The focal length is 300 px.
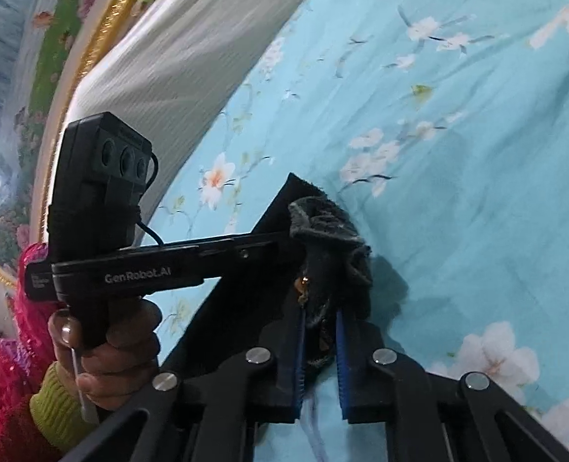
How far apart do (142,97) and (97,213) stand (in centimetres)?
53.3

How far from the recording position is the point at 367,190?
16.9 cm

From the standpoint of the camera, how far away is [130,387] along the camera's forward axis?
156 mm

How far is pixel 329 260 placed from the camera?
107mm

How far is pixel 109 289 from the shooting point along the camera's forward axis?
117mm

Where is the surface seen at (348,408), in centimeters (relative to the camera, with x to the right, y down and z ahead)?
(1.4, 4.3, 6.3)

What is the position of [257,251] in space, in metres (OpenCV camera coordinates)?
(-0.014, 0.011, 0.157)

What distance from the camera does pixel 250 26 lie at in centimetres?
48.7

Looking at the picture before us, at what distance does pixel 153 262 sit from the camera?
0.124 meters

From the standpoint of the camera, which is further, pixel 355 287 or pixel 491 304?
pixel 355 287

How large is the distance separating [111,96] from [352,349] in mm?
699

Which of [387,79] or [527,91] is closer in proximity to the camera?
[527,91]

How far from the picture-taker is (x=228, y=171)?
1.599ft

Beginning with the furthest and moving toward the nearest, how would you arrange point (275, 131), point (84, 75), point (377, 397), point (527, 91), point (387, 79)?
point (84, 75)
point (275, 131)
point (387, 79)
point (527, 91)
point (377, 397)

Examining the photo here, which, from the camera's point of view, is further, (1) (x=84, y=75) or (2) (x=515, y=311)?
(1) (x=84, y=75)

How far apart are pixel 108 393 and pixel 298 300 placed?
149mm

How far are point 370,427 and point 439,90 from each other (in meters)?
0.178

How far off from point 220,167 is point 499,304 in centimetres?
48.7

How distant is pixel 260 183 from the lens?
343mm

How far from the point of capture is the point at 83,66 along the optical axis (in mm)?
641

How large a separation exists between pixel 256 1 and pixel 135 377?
0.611 m

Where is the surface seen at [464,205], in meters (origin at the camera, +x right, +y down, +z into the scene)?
(0.072, -0.010, 0.107)

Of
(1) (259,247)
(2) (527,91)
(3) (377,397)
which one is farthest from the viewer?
(1) (259,247)
